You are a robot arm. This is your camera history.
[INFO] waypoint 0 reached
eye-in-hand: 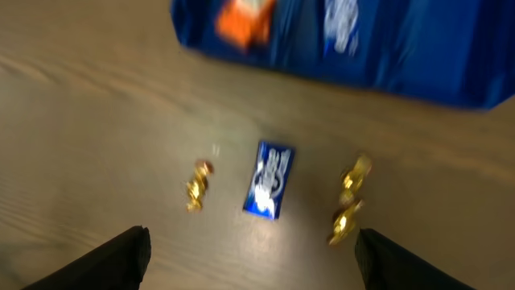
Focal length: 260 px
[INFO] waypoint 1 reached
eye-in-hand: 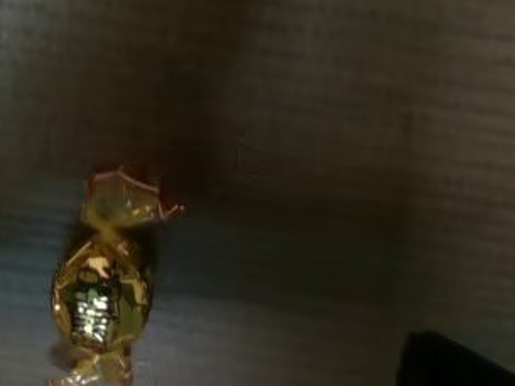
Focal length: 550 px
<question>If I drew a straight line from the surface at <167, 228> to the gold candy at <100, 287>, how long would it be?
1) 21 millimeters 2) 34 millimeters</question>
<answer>1)</answer>
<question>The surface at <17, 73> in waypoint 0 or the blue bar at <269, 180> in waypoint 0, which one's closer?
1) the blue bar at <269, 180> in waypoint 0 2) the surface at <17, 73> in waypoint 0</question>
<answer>1)</answer>
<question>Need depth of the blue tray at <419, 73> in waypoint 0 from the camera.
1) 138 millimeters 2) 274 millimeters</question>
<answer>2)</answer>
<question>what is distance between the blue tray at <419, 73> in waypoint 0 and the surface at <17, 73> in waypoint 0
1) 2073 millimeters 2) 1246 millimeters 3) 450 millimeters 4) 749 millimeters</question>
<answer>3)</answer>
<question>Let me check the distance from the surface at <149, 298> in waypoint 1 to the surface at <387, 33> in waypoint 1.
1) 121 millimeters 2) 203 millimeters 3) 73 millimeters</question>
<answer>3)</answer>
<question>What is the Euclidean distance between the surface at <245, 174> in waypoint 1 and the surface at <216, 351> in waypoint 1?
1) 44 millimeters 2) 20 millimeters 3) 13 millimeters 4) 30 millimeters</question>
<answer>1)</answer>
